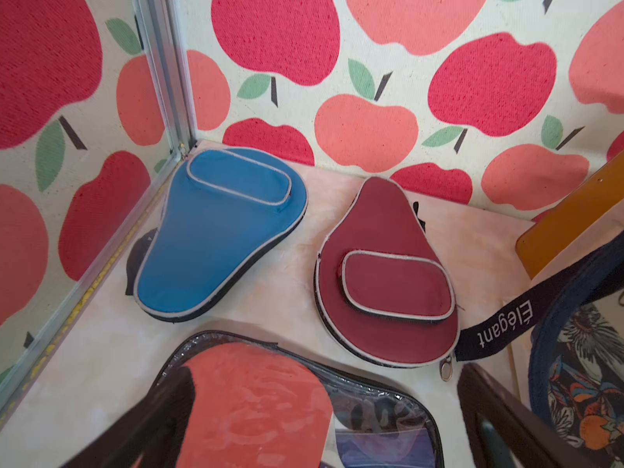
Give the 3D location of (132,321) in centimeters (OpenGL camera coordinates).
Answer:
(-19.3, -8.8, -29.2)

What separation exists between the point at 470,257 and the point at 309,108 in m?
0.365

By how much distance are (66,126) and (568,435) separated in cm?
60.2

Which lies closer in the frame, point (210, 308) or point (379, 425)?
point (379, 425)

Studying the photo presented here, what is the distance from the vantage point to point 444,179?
0.517 metres

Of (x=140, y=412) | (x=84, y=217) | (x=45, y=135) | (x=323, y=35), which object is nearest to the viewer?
(x=140, y=412)

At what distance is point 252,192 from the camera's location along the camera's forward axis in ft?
1.232

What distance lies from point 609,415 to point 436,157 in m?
0.391

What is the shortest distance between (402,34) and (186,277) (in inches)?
16.29

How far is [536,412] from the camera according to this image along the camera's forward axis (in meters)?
0.200

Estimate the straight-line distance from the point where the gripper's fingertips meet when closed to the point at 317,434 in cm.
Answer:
18.5

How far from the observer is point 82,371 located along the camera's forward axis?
258 millimetres

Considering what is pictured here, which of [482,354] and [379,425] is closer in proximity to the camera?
[379,425]

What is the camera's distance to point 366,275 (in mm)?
320

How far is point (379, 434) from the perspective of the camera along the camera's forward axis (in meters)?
0.245

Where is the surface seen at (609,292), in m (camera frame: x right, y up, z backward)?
(0.216, -0.039, -0.180)

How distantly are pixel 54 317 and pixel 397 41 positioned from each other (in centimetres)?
55.7

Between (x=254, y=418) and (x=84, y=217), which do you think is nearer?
(x=254, y=418)

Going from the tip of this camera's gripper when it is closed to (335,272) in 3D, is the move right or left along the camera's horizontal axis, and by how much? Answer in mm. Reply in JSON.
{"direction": "right", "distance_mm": 26}

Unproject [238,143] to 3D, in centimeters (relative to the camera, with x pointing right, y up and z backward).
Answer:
(-14.2, 16.7, -52.0)

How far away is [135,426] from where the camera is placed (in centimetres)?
7.0

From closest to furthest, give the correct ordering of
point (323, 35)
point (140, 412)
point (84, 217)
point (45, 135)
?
point (140, 412), point (45, 135), point (84, 217), point (323, 35)

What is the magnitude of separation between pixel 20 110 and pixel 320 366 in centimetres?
35.6

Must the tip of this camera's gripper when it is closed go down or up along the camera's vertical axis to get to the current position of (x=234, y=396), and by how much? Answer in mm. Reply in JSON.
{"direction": "down", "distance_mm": 90}

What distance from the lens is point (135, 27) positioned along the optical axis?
35.7 cm

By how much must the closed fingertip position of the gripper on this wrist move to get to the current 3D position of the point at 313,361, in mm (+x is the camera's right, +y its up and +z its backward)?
(-2, -75, -179)

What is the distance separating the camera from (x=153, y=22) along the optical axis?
36.6cm
